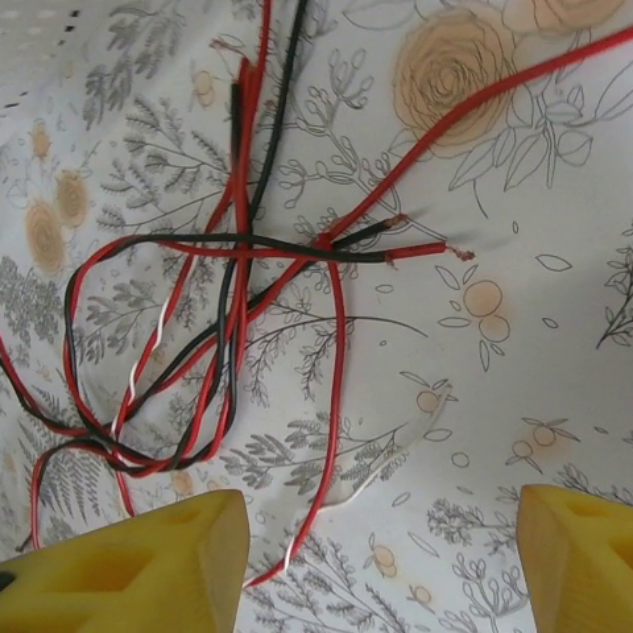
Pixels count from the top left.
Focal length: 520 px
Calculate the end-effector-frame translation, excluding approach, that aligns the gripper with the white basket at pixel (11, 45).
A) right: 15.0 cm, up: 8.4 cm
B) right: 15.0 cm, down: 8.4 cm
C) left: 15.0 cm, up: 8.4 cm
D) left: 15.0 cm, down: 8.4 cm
C
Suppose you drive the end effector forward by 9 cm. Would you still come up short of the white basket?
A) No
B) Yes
B
